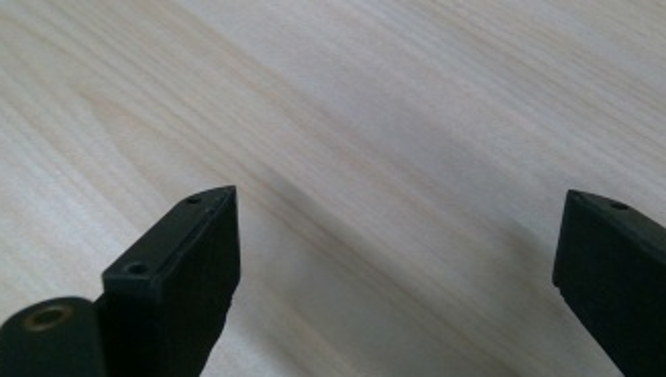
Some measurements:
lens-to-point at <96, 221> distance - 128 millimetres
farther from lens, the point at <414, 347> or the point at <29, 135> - The point at <29, 135>
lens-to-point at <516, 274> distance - 110 millimetres
